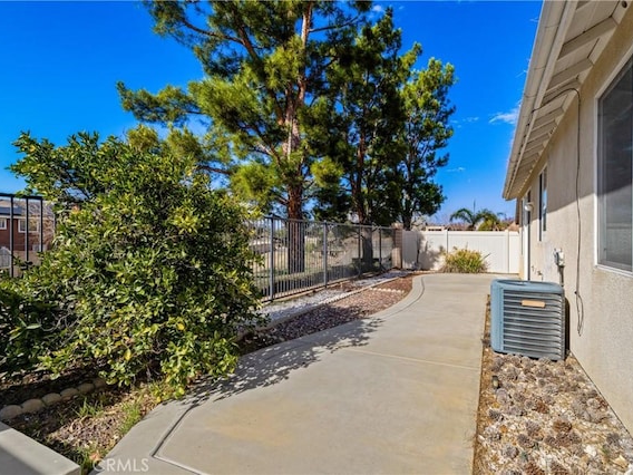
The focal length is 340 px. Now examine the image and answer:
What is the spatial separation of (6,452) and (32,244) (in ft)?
8.86

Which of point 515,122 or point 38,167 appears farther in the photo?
point 515,122

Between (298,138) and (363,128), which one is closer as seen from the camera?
(298,138)

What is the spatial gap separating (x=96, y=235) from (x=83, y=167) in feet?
2.75

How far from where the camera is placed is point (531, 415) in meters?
2.84

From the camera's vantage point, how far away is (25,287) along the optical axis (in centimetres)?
315

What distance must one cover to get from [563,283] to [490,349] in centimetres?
136

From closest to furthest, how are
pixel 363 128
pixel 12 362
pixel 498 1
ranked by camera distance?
pixel 12 362 → pixel 498 1 → pixel 363 128

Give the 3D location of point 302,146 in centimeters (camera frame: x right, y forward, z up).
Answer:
(-42, 1072, 284)

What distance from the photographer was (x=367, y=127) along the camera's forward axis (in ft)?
46.2

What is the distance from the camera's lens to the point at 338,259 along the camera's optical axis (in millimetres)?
11044

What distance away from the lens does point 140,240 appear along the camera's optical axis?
3227 millimetres

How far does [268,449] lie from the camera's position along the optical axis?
2400mm

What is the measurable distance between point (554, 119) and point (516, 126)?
1.12 m

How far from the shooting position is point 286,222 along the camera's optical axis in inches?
328

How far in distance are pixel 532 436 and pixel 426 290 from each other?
23.2ft

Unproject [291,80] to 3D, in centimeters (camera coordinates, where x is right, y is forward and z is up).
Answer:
(-72, 1009, 461)

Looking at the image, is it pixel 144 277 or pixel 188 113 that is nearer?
pixel 144 277

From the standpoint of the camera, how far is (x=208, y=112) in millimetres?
9591

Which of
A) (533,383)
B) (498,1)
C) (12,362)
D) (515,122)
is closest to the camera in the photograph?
(12,362)

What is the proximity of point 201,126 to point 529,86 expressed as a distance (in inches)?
434

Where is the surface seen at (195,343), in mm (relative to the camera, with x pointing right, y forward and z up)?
(-1059, 3050, -937)

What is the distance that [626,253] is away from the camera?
269 centimetres
